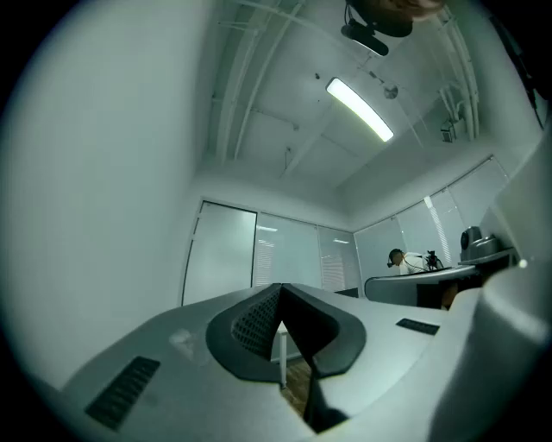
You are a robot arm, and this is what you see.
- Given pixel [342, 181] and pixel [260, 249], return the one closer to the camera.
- Pixel [260, 249]
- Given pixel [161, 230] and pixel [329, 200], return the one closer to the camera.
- Pixel [161, 230]
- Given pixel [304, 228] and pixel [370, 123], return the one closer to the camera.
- Pixel [370, 123]
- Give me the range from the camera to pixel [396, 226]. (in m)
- 2.14 metres
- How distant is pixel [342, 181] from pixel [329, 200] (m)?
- 0.78 metres
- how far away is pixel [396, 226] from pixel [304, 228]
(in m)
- 1.94 metres
